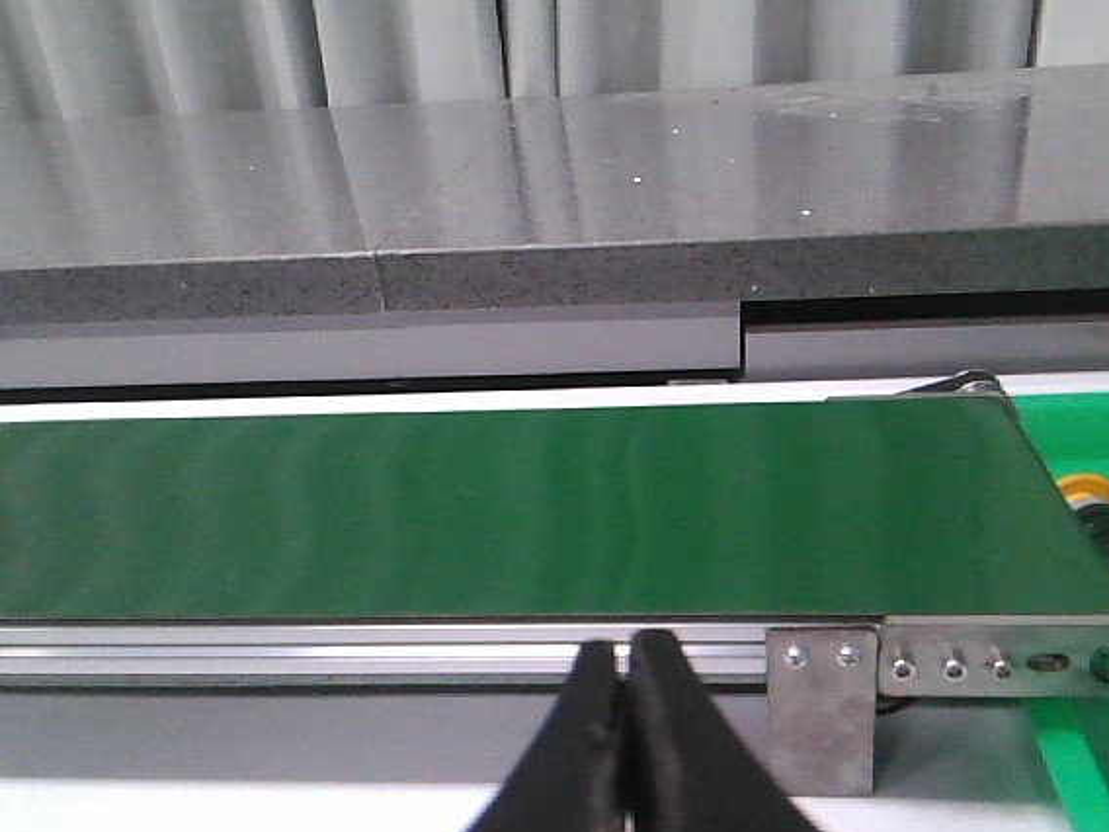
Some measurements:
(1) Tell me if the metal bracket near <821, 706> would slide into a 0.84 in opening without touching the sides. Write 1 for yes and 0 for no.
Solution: 0
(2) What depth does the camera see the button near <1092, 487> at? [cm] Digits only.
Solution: 39.4
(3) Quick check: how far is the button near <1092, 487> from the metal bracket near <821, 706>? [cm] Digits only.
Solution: 17.4
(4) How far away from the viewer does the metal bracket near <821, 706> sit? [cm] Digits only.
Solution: 29.7
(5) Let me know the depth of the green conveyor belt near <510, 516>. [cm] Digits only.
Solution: 35.3
